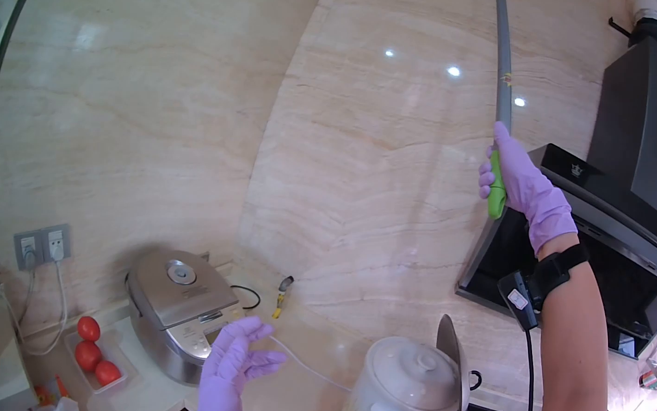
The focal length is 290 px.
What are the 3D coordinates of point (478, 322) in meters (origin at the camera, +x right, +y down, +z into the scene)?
(0.483, 0.383, 0.779)

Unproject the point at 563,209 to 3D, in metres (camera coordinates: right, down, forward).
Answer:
(0.249, 0.002, 0.228)

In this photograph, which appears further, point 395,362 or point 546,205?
point 395,362

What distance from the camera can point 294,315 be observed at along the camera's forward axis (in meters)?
1.014

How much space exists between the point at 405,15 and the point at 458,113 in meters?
0.408

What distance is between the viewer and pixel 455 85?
791 millimetres

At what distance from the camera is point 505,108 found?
0.344 metres

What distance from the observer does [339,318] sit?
99.1 cm

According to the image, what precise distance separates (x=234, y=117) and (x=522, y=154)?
84.9 cm

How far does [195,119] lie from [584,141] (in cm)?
120.1

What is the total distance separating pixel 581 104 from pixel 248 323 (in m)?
1.036

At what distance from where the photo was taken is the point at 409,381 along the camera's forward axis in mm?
521

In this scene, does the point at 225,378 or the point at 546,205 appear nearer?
the point at 225,378

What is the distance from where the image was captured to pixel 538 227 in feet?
0.826

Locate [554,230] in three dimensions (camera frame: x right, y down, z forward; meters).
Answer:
(0.233, 0.024, 0.227)

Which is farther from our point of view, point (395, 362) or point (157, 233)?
point (157, 233)

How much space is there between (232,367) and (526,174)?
37.1 centimetres

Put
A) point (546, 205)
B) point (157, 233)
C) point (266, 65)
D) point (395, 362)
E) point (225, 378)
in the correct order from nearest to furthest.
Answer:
point (225, 378) < point (546, 205) < point (395, 362) < point (157, 233) < point (266, 65)

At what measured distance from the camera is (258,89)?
3.084ft

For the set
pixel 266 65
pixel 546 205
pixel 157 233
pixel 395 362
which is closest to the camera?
pixel 546 205

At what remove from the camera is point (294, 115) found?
39.14 inches

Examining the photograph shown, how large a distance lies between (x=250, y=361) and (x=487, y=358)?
870 mm

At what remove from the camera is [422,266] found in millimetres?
855
